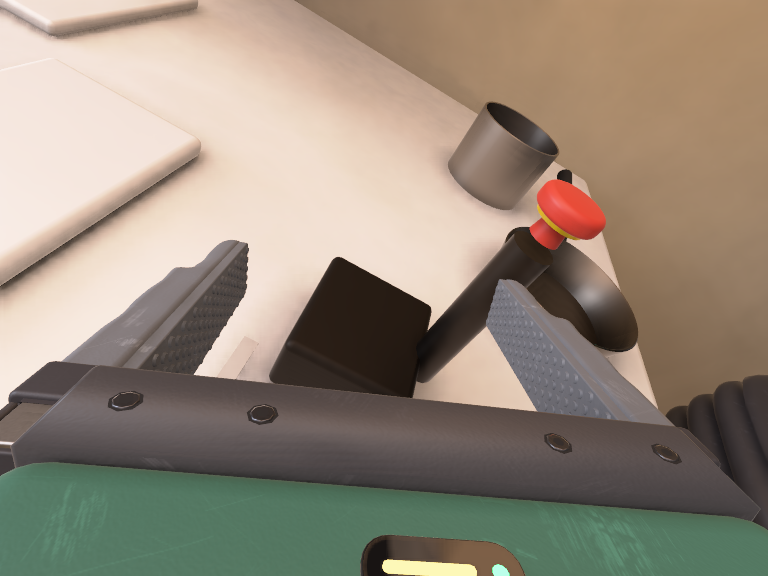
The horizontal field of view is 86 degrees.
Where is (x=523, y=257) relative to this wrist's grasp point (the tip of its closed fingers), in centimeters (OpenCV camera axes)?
(7.8, -1.5, 3.1)

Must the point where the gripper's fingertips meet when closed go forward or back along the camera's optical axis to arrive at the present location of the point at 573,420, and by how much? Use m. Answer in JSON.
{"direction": "back", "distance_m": 0.107}

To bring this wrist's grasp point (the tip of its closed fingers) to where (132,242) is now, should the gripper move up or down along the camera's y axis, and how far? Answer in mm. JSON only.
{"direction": "up", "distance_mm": 33}

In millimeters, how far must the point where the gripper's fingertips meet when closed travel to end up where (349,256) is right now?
222

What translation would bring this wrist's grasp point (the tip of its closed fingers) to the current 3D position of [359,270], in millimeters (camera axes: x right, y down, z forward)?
(-14, -13, 134)

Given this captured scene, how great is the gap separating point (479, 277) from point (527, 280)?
0.093 feet

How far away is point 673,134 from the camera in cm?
91.1

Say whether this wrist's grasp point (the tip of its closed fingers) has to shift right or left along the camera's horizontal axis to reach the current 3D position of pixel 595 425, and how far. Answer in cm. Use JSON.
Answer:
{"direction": "right", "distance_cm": 4.5}

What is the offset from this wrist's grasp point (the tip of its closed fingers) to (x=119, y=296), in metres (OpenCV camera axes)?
(-0.171, 0.007, 0.089)

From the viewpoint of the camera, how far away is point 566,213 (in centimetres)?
19.2

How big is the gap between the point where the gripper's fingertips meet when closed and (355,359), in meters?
0.09

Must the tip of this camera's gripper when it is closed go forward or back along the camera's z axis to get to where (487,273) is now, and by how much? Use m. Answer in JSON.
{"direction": "forward", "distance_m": 0.051}

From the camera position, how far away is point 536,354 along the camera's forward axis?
144 mm

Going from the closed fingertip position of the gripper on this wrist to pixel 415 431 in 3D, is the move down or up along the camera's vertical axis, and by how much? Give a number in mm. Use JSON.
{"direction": "down", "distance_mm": 25}

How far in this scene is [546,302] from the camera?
502 mm

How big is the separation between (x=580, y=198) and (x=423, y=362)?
144mm

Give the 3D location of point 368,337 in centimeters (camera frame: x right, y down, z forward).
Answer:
(-1.1, 3.4, 28.0)

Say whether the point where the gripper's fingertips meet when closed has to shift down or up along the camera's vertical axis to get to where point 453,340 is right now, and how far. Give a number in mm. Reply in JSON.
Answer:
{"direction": "down", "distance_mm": 35}

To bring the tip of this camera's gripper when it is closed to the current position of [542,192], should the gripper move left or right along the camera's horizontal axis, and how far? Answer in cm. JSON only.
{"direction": "right", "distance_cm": 8.2}
